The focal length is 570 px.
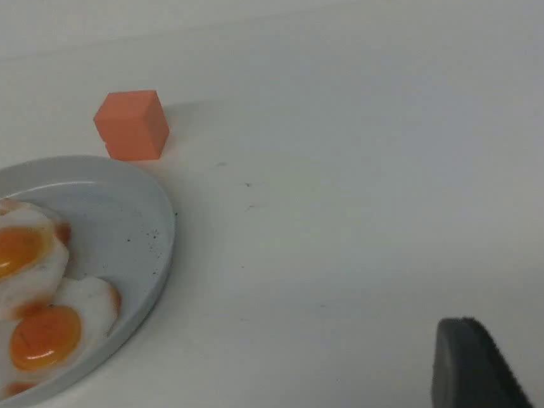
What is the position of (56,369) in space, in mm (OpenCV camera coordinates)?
(-104, 80, 281)

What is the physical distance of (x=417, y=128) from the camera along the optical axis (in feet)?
1.273

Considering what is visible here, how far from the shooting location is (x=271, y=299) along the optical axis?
0.982ft

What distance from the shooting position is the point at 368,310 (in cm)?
28.5

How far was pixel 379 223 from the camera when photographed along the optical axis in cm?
32.8

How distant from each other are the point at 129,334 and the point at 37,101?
0.286 m

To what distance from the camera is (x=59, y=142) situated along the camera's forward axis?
1.453ft

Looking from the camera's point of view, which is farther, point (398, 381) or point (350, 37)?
point (350, 37)

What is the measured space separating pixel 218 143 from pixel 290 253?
0.405 feet

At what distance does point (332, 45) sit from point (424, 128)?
141 millimetres

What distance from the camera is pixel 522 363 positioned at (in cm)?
25.0

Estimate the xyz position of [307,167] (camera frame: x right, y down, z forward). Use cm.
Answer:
(2.3, -2.4, 37.6)

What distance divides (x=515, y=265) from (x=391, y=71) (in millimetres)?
208

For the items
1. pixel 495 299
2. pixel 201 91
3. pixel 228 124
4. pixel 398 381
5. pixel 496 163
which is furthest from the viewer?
pixel 201 91

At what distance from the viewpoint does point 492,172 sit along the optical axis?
345mm

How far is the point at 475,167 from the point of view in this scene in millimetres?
350

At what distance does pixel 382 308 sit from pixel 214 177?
0.502 feet

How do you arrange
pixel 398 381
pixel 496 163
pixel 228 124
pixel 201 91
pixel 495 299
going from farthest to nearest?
pixel 201 91
pixel 228 124
pixel 496 163
pixel 495 299
pixel 398 381

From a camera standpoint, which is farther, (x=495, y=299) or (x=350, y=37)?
(x=350, y=37)

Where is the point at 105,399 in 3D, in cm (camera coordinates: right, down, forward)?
(-7.8, 9.2, 27.2)

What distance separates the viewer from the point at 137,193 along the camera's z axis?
370mm

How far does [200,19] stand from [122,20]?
0.072 metres
